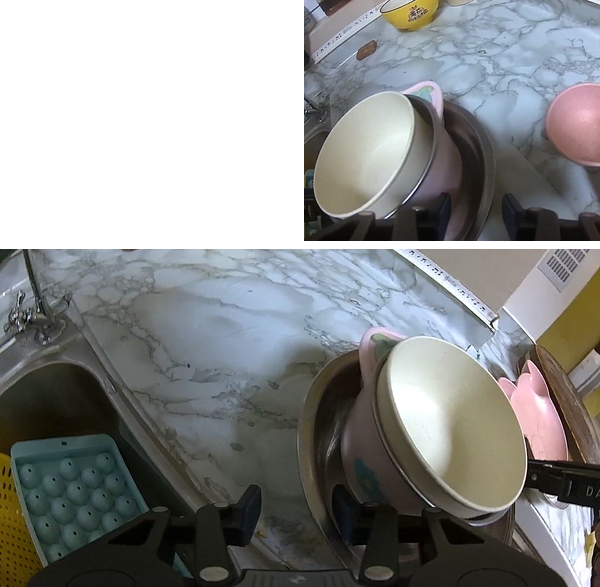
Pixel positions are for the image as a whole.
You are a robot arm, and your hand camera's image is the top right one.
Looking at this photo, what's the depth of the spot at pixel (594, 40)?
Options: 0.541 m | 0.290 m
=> 0.290 m
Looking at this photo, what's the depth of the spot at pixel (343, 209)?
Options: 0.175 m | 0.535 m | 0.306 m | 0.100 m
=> 0.175 m
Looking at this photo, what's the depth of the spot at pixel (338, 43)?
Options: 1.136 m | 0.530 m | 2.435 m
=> 0.530 m
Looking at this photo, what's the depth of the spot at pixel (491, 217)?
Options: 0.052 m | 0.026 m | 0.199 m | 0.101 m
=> 0.199 m
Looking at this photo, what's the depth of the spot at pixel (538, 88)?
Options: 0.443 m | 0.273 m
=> 0.273 m
